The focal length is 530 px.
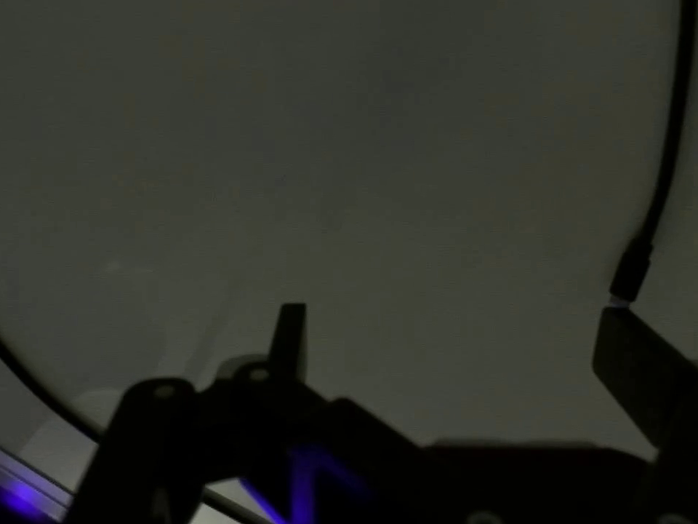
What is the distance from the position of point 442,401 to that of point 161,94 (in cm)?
16.4

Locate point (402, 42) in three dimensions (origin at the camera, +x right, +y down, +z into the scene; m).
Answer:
(0.016, -0.066, 0.159)

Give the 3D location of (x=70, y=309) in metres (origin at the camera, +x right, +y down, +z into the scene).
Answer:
(-0.115, 0.020, 0.223)

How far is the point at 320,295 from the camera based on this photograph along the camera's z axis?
20.9 cm

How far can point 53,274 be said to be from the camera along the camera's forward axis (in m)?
0.21

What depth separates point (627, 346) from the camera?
5.57 inches

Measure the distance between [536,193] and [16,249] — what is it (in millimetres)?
196

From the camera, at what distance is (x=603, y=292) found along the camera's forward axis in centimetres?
19.7

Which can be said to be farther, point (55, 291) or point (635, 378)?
point (55, 291)

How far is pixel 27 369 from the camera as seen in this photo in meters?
0.24

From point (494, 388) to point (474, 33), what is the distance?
141 mm

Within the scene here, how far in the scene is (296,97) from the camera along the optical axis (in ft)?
0.56

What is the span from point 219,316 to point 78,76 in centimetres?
10.0

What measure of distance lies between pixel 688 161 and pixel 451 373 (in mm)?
116

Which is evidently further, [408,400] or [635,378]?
[408,400]

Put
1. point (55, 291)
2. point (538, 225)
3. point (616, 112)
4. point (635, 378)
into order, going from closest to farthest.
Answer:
1. point (635, 378)
2. point (616, 112)
3. point (538, 225)
4. point (55, 291)

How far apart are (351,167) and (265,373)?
0.290 ft

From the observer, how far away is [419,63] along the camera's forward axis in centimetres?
16.2

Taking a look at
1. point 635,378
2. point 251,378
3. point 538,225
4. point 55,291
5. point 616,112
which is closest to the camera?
point 251,378

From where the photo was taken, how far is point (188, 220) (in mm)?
197

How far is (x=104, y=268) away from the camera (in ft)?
0.69

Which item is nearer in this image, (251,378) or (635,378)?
(251,378)

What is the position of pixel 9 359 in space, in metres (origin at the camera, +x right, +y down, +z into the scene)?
(-0.151, 0.044, 0.240)
